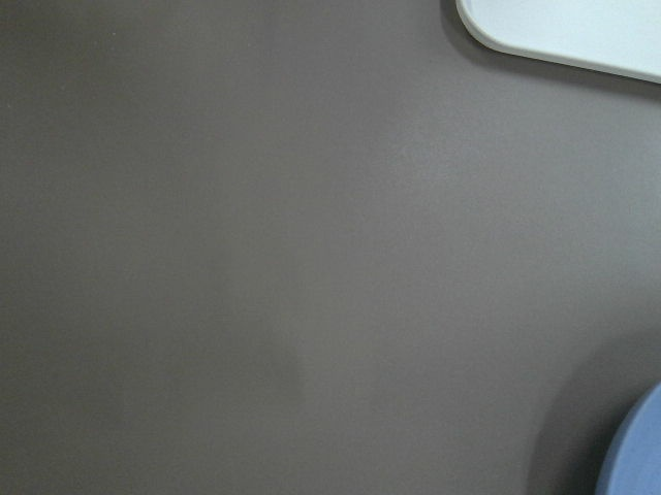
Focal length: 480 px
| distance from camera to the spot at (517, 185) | 0.293 m |
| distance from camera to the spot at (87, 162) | 0.239 m |
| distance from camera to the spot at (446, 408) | 0.246 m |
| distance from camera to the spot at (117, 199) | 0.238 m |
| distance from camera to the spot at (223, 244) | 0.243 m |
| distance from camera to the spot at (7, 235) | 0.222 m |
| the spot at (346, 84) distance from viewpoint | 0.285 m |
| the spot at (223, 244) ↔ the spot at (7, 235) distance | 0.098 m |
